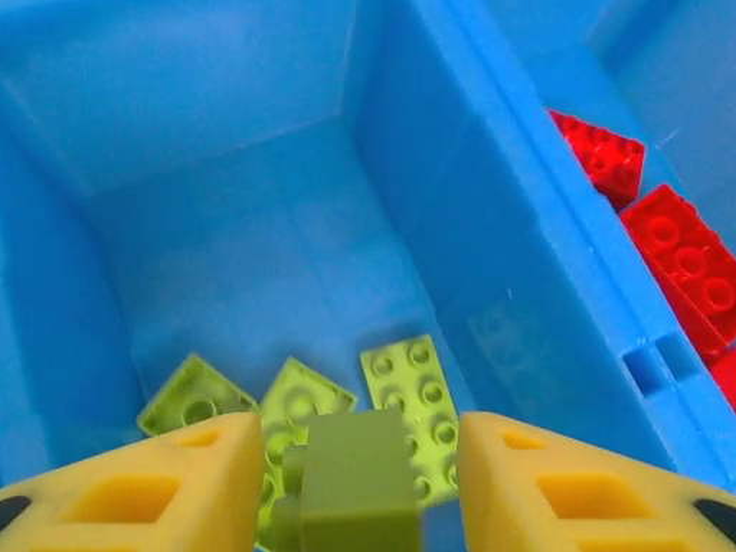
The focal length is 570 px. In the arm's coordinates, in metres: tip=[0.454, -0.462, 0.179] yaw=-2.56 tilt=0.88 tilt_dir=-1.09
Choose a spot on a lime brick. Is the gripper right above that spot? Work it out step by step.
Lime brick: pixel (357, 490)
Going straight down, the gripper lands at: (355, 446)
Error right in the picture ~ 0.000 m
Error up in the picture ~ -0.007 m
Picture right, in the arm's axes = (cos(yaw), sin(yaw)) = (cos(-2.56), sin(-2.56)) = (-0.836, -0.549)
Picture up, in the arm's axes = (-sin(yaw), cos(yaw)) = (0.549, -0.836)
Move = error right * picture right + error up * picture up = 0.000 * (-0.836, -0.549) + (-0.007) * (0.549, -0.836) = (-0.004, 0.006) m
Goal = tip + move = (0.454, -0.462) + (-0.004, 0.006) = (0.450, -0.456) m
Distance to move = sqrt((-0.004)**2 + 0.006**2) = 0.007 m
Lined up (within 0.02 m)? 0.007 < 0.02, so yes
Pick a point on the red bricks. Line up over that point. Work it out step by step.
Red bricks: pixel (690, 267)
Going straight down, the gripper lands at: (355, 446)
Error right in the picture ~ 0.153 m
Error up in the picture ~ 0.076 m
Picture right, in the arm's axes = (cos(yaw), sin(yaw)) = (cos(-2.56), sin(-2.56)) = (-0.836, -0.549)
Picture up, in the arm's axes = (-sin(yaw), cos(yaw)) = (0.549, -0.836)
Move = error right * picture right + error up * picture up = 0.153 * (-0.836, -0.549) + 0.076 * (0.549, -0.836) = (-0.086, -0.148) m
Goal = tip + move = (0.454, -0.462) + (-0.086, -0.148) = (0.368, -0.610) m
Distance to move = sqrt((-0.086)**2 + (-0.148)**2) = 0.171 m
Lined up before the move (within 0.02 m)? 0.171 >= 0.02, so no
